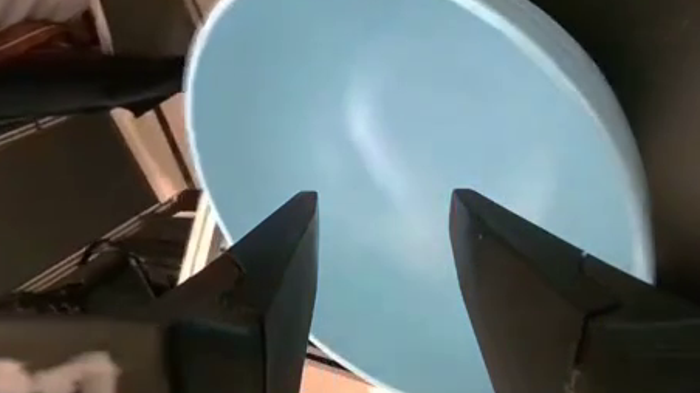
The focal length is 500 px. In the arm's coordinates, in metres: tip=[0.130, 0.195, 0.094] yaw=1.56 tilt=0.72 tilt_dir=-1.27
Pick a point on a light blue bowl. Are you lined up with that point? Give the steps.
Light blue bowl: pixel (389, 85)
Where the gripper would land, going straight down: (529, 78)
Gap right in the picture ≈ -0.052 m
Gap up in the picture ≈ -0.020 m
Picture right, in the arm's axes = (cos(yaw), sin(yaw)) = (cos(1.56), sin(1.56)) = (0.011, 1.000)
Picture up, in the arm's axes = (-sin(yaw), cos(yaw)) = (-1.000, 0.011)
Move = gap right * picture right + gap up * picture up = -0.052 * (0.011, 1.000) + (-0.020) * (-1.000, 0.011) = (0.019, -0.052) m
New position = tip + move = (0.130, 0.195) + (0.019, -0.052) = (0.149, 0.143) m
Length of the move = sqrt(0.019^2 + (-0.052)^2) = 0.055 m
Lined up (within 0.02 m)? 0.055 >= 0.02, so no
